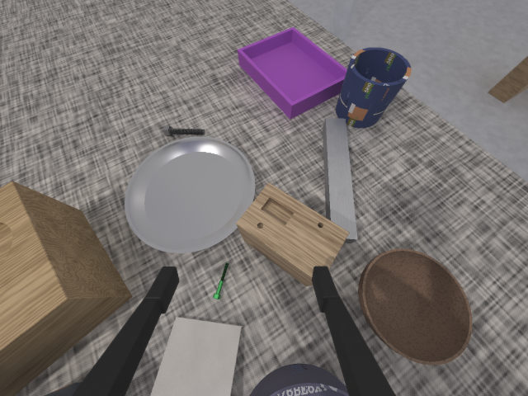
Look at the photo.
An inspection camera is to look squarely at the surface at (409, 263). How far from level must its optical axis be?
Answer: approximately 27°
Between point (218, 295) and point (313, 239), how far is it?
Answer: approximately 4.3 inches
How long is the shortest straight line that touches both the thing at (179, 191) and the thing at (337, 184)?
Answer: approximately 3.2 inches
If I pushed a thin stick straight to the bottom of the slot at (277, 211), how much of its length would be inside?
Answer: approximately 0.3 inches
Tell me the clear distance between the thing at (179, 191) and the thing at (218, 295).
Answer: approximately 0.8 inches
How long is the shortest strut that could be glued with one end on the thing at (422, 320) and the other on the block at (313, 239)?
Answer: approximately 1.2 inches
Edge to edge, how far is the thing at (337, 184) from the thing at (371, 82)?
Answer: approximately 0.4 inches
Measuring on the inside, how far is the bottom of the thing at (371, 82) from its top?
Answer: approximately 2.5 inches
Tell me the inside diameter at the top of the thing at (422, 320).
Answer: approximately 3.0 inches
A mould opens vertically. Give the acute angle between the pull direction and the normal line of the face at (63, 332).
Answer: approximately 90°
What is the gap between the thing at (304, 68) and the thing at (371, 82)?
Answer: approximately 0.4 inches
